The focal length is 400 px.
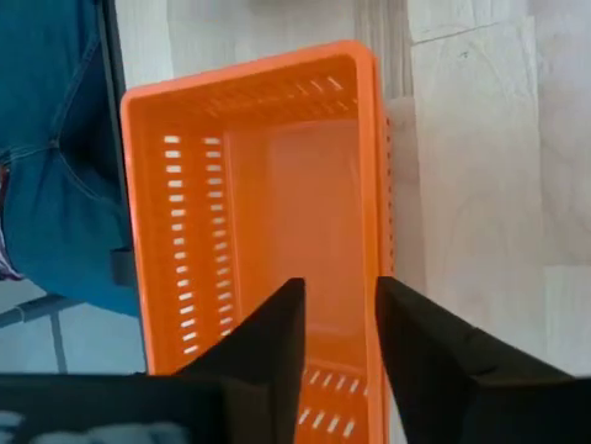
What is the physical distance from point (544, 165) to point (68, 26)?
26.10 inches

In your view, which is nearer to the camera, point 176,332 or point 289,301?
point 289,301

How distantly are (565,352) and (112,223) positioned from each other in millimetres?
504

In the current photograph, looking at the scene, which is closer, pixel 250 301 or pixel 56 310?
pixel 250 301

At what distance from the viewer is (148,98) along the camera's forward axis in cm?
16.4

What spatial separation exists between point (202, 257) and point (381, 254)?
0.106 metres

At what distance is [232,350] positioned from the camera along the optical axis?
2.56 inches

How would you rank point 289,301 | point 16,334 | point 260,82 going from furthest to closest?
point 16,334
point 260,82
point 289,301

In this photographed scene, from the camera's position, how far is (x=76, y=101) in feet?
1.952

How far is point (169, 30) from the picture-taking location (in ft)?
0.789

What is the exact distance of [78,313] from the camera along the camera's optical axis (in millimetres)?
1385

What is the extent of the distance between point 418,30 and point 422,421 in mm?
156

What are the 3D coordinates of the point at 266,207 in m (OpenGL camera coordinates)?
(-0.016, 0.008, -0.216)

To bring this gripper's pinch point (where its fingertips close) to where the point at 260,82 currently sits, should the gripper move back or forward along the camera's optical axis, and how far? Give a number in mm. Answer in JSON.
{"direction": "forward", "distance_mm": 38}

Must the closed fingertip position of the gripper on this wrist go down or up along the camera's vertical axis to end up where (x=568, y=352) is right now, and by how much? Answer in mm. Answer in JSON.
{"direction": "down", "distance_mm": 33}

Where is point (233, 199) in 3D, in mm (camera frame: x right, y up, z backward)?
(-34, 12, -220)

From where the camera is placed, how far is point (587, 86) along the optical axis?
143 mm

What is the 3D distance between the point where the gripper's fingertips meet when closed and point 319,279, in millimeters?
97

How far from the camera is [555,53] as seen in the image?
147mm

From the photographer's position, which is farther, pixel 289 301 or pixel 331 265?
pixel 331 265

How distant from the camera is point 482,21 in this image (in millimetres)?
158

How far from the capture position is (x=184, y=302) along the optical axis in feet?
0.645

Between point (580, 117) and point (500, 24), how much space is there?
1.86 inches

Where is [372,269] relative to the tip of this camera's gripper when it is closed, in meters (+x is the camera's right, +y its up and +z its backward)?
(0.013, 0.004, -0.022)

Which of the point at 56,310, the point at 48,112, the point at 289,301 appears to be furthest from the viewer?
the point at 56,310

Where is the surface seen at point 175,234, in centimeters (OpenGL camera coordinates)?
(-5.8, -0.6, -19.2)

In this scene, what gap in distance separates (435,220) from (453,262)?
0.066ft
